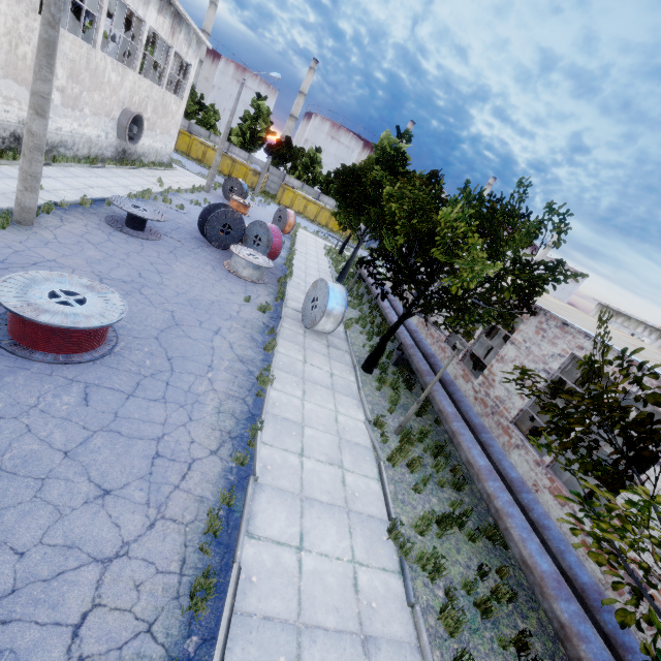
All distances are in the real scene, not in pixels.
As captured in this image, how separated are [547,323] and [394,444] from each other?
747 centimetres

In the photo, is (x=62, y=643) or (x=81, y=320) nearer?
(x=62, y=643)

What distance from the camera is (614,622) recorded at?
18.4 ft

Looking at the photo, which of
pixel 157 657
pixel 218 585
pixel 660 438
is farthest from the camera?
pixel 218 585

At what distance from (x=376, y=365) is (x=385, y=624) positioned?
28.2 feet

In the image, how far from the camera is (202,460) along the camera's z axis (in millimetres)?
5984

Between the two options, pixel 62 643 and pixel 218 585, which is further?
pixel 218 585

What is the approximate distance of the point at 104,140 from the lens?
19547mm

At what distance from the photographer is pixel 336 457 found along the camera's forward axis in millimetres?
7672

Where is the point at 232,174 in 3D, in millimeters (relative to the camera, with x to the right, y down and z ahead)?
(-12615, -20225, 42719)

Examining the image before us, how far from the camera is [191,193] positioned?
2469cm

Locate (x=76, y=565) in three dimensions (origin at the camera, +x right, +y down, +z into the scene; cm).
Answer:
(-304, 282, 396)

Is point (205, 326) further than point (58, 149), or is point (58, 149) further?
point (58, 149)

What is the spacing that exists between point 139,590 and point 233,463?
2.35 meters

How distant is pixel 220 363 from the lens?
28.5 ft

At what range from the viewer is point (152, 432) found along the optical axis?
5.98m

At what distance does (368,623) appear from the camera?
4.95m

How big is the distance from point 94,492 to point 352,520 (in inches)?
173

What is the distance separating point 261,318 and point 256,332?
44.9 inches

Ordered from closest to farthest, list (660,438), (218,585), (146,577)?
(660,438), (146,577), (218,585)

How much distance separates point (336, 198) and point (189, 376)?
1555 cm

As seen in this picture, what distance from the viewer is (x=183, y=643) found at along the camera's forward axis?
150 inches

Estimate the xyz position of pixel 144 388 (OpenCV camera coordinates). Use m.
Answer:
(-3.80, 1.19, 6.74)
